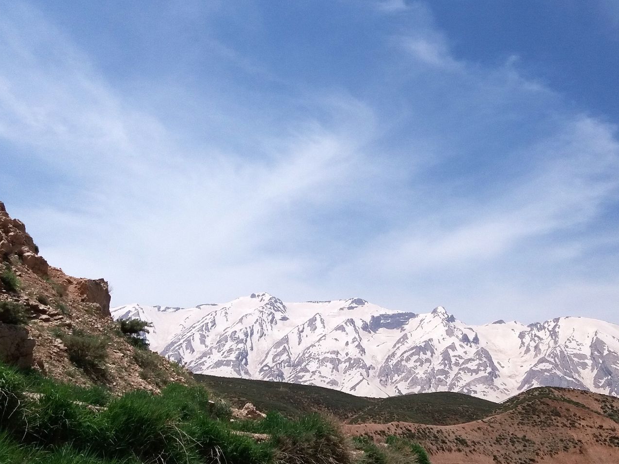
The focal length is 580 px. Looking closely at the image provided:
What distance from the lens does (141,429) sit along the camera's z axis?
289 inches

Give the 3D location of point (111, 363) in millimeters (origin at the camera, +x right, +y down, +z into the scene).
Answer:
(-4180, 2765, 13008)

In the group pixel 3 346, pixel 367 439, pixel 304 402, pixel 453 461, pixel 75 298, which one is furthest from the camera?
pixel 304 402

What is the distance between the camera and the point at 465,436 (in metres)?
66.2

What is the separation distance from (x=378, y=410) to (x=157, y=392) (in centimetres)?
6546

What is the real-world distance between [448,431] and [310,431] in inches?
2436

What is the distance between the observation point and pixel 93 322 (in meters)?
15.5

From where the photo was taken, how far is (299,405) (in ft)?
230

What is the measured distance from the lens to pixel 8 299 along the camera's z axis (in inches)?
459

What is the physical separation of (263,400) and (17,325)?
5782 cm

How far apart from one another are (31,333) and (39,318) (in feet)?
6.18

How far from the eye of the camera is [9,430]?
241 inches

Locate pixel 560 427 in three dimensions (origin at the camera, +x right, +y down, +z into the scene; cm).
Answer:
(3007, 2318, 7055)

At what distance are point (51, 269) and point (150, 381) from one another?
585 centimetres

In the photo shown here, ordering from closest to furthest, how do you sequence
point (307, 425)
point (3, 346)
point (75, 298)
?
1. point (3, 346)
2. point (307, 425)
3. point (75, 298)

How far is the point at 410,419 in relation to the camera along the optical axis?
72.4 metres

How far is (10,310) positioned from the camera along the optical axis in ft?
35.8

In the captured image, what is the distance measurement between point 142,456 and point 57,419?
1088 mm

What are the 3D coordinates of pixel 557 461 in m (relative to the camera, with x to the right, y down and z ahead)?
(26.90, 24.63, 64.20)

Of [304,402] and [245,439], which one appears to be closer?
[245,439]

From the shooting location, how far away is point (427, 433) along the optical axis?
63.5 meters

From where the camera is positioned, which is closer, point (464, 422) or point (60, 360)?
point (60, 360)

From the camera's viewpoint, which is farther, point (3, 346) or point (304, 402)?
point (304, 402)
